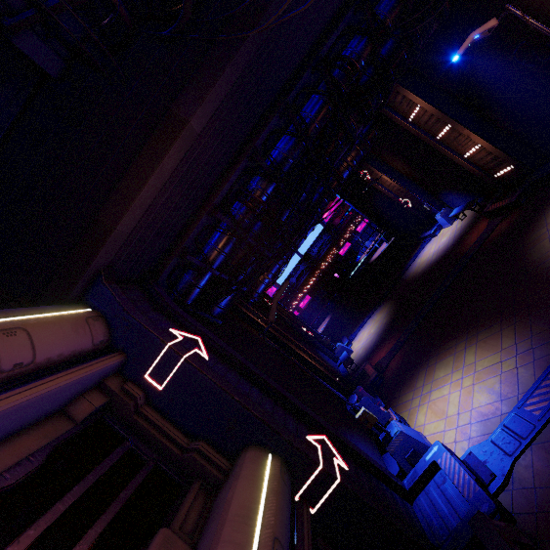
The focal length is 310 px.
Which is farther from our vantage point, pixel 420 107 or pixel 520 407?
pixel 420 107

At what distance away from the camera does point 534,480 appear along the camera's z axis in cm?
594

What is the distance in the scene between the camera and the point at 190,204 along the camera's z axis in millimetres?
8227

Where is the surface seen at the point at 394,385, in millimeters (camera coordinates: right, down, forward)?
(5021, 4694, 13260)

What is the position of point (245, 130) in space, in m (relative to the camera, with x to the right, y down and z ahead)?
(-0.79, -3.79, 8.35)

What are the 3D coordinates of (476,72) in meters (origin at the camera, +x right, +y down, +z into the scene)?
(7.89, -7.94, 12.90)

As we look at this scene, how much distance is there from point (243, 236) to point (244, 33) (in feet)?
18.5

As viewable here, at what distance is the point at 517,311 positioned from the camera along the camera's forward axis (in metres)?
9.72

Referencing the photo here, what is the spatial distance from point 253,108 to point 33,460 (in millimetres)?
8227

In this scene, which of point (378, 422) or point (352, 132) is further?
point (352, 132)

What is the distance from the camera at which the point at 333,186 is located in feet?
64.0

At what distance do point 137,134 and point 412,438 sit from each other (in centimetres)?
1019

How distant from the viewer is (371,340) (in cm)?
1982

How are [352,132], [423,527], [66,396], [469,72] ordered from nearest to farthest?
1. [66,396]
2. [423,527]
3. [352,132]
4. [469,72]

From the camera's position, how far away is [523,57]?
11.3 metres

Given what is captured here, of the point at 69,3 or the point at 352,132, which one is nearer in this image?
the point at 69,3

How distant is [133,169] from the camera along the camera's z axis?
238 inches

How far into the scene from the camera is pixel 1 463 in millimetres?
3748

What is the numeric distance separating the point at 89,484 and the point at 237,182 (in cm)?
799

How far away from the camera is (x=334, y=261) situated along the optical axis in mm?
56056

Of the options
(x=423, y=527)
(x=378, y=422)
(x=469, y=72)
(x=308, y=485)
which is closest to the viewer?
(x=308, y=485)

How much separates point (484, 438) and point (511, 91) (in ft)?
41.9

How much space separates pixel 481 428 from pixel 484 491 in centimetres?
206
